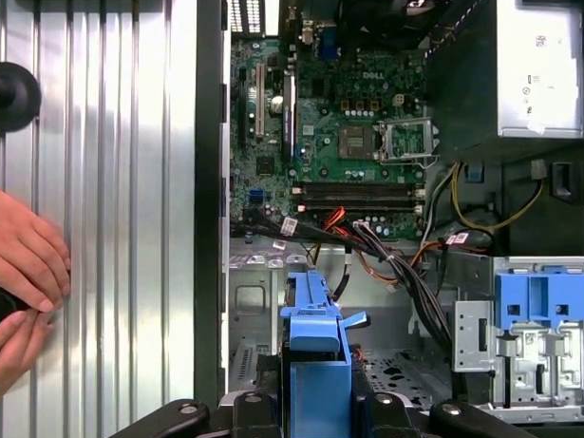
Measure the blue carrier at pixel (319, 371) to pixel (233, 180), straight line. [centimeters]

34.5

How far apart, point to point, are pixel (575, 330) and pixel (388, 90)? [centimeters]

31.7

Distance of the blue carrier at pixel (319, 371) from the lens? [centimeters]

12.8

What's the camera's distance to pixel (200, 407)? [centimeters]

10.3

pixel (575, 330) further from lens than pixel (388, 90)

nope

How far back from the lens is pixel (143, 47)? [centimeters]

46.6

